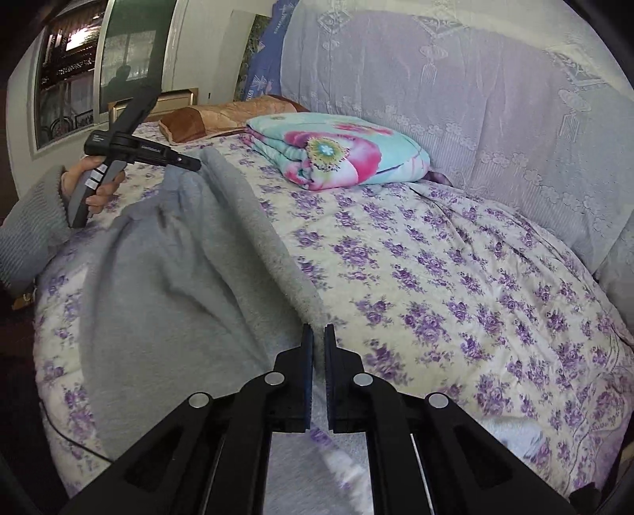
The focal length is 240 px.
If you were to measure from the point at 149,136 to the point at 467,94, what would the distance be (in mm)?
1065

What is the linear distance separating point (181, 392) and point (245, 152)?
622 mm

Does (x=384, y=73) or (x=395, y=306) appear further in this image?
(x=384, y=73)

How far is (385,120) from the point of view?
0.699 meters

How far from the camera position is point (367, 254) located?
0.401 meters

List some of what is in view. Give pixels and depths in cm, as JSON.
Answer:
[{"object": "pants", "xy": [167, 269], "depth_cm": 26.1}]

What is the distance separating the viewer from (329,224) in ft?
1.425

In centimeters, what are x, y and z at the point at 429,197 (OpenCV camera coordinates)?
(29.7, -19.5, 59.0)

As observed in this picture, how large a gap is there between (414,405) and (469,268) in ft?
1.570

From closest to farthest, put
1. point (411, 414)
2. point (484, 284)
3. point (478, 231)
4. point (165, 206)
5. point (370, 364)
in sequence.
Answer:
point (411, 414), point (370, 364), point (165, 206), point (484, 284), point (478, 231)

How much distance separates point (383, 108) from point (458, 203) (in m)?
0.434

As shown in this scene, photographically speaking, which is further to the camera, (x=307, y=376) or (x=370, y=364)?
(x=370, y=364)

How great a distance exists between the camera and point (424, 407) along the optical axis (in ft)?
0.199

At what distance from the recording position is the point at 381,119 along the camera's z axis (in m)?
0.709

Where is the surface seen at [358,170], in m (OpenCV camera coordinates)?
(0.088, -0.221, 0.508)

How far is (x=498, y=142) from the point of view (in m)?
0.448

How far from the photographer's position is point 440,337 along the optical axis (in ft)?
0.987

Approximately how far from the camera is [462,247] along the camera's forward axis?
1.520 ft
